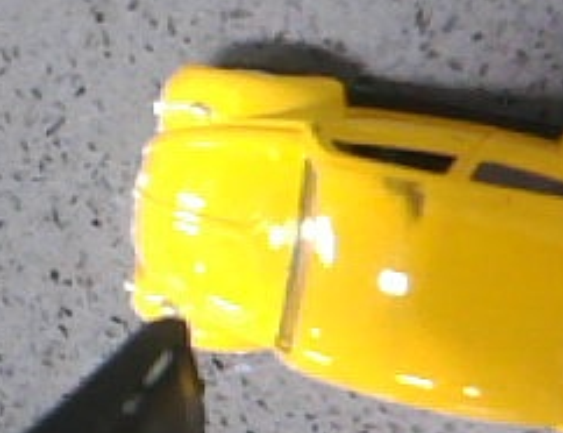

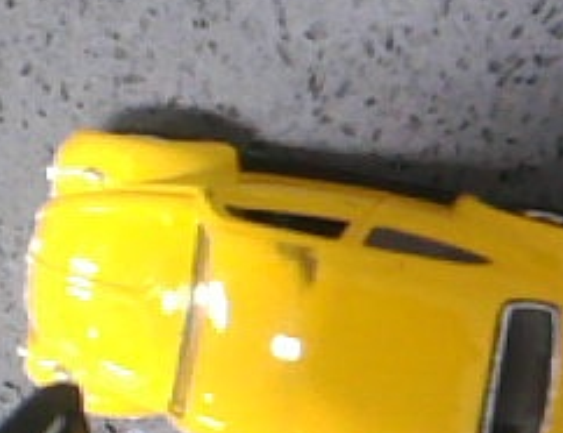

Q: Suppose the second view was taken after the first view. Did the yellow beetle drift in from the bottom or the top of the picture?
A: the top
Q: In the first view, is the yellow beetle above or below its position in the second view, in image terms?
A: above
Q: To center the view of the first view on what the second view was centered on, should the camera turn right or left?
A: right
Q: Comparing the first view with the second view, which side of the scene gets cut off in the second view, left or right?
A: left
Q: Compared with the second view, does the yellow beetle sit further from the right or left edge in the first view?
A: left
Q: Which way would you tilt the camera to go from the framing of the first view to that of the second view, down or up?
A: up
